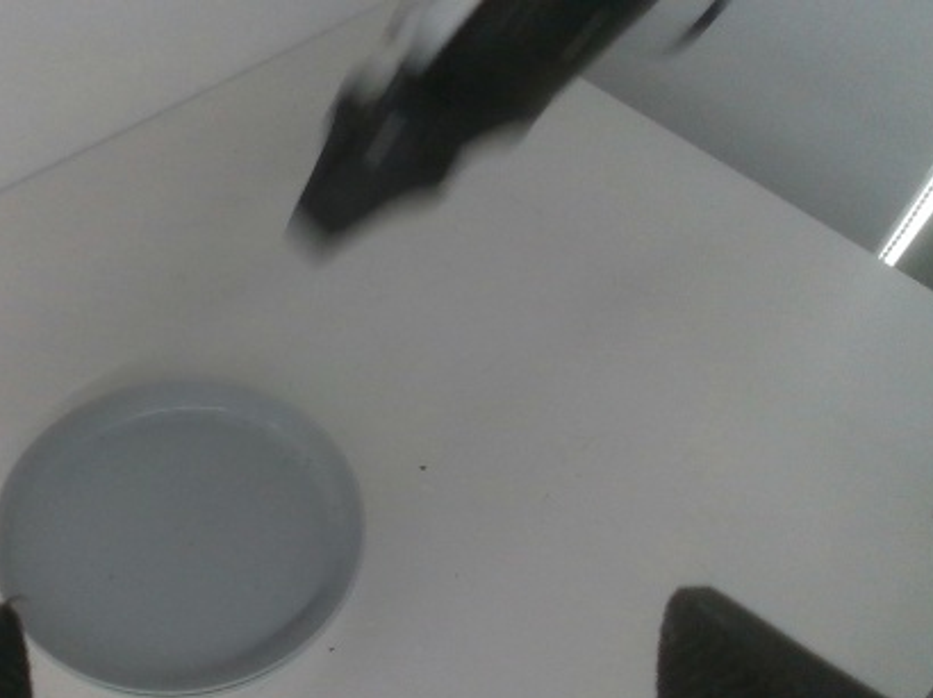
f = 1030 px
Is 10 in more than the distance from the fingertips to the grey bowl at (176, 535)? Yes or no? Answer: No
